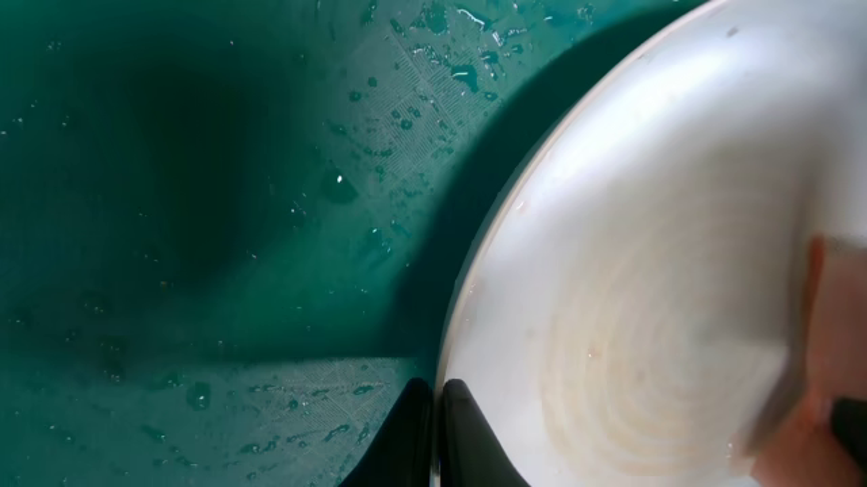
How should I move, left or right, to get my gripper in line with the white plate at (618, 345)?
right
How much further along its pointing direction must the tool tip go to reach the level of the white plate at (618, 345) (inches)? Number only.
1.1
